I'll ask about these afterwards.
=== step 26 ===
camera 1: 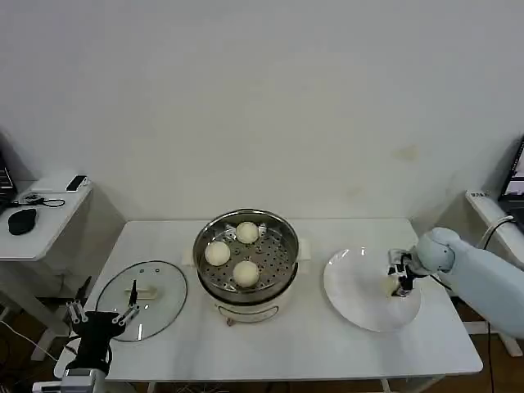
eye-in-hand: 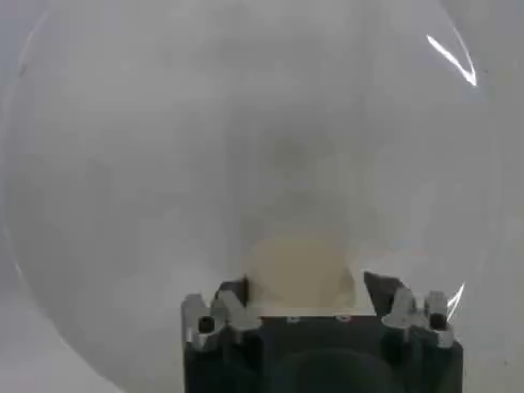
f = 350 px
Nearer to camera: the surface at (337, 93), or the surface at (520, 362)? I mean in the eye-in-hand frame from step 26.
the surface at (337, 93)
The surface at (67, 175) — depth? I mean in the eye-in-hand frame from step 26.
roughly 20.1 cm
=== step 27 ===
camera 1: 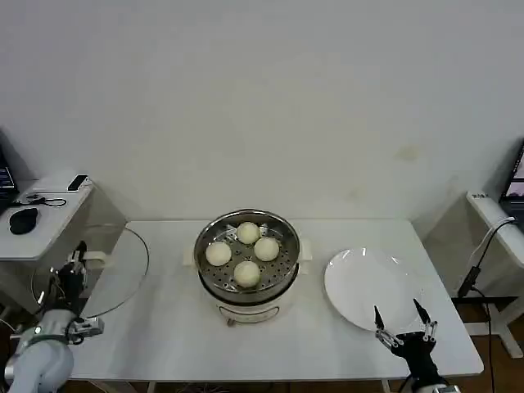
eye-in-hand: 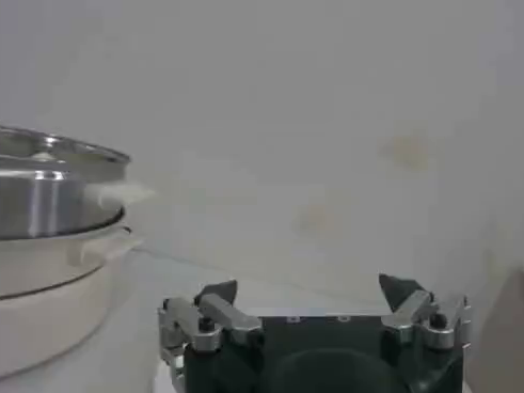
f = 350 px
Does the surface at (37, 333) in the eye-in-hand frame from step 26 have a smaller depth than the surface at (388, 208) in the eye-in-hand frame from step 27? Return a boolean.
true
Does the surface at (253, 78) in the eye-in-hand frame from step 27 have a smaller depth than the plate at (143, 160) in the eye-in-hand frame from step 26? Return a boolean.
false
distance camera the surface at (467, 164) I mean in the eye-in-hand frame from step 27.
roughly 63.8 cm
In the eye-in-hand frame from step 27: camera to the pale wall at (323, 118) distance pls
roughly 66.2 cm
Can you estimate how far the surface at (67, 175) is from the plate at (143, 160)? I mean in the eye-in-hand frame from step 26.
roughly 4.0 cm
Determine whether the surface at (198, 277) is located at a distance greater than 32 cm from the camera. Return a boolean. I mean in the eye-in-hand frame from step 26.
false
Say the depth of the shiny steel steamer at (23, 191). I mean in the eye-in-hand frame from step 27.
roughly 32.7 cm
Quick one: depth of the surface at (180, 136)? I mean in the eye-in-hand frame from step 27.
roughly 70.8 cm
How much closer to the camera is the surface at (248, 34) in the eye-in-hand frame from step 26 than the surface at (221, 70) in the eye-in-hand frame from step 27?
46.4 cm
